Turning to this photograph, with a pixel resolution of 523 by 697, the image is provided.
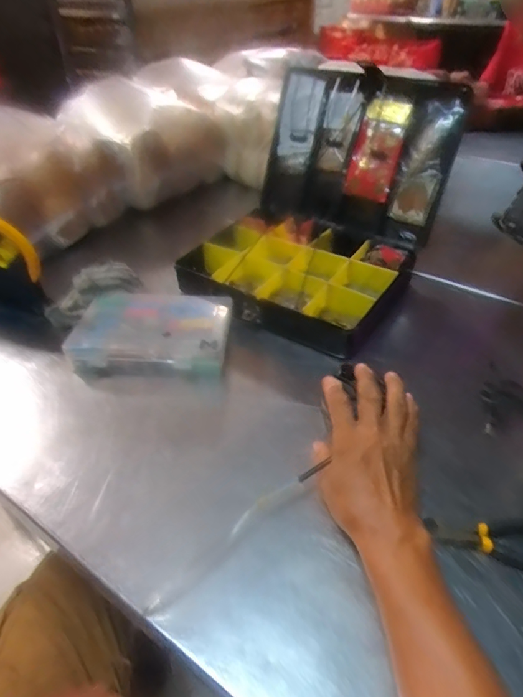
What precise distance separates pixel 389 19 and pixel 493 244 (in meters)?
1.808

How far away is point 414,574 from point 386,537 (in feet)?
0.103

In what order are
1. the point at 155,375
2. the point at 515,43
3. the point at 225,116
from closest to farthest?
the point at 155,375 → the point at 225,116 → the point at 515,43

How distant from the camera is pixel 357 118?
2.205 feet

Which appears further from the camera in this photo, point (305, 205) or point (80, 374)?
point (305, 205)

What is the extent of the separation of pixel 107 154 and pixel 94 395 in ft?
1.386

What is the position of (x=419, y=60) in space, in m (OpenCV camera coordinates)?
(0.754, -1.375, 2.132)

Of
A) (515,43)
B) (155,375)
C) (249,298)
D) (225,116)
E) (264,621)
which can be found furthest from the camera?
(515,43)

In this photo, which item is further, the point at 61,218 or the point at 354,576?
the point at 61,218

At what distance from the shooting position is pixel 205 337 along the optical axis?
52.7 cm

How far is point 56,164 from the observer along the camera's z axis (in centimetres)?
65.0

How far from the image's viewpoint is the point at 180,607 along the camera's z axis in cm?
35.5

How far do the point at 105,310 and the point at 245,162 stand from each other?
0.470 m

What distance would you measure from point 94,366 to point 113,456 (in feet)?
0.425

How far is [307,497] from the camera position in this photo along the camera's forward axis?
16.50 inches

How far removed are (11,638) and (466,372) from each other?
0.614 metres

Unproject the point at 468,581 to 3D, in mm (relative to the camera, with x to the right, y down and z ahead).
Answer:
(168, 190, 363)

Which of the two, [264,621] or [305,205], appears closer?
[264,621]

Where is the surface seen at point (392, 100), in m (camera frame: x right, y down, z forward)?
(0.189, -0.357, 0.642)

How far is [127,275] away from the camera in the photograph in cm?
65.3

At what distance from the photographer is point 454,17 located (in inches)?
83.77

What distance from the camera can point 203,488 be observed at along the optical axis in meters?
0.441

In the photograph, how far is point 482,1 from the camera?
2091mm
